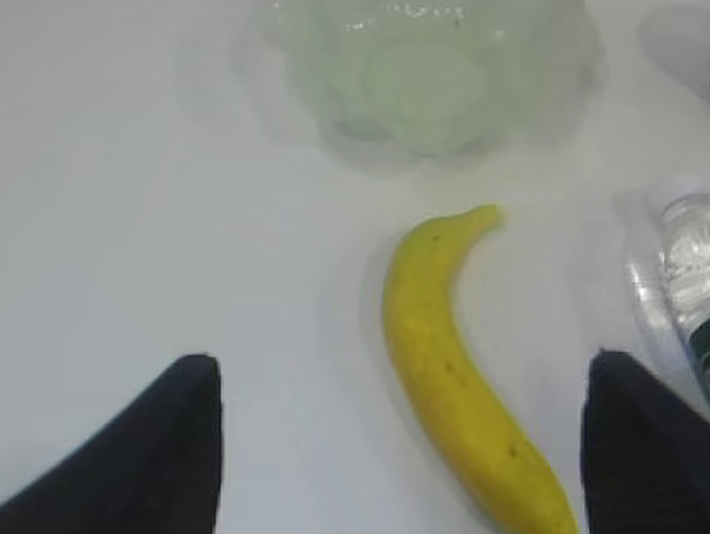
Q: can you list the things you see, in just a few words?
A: banana, pale green bowl, clear plastic bottle, dark gripper fingers, greyish object in the corner
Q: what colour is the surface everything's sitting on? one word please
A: white
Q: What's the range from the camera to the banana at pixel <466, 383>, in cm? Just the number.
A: 40.6
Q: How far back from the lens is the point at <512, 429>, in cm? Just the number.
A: 39.8
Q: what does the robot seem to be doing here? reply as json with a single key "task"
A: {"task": "reaching for the banana, probably to pick it up"}
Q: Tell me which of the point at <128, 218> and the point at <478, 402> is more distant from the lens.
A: point at <128, 218>
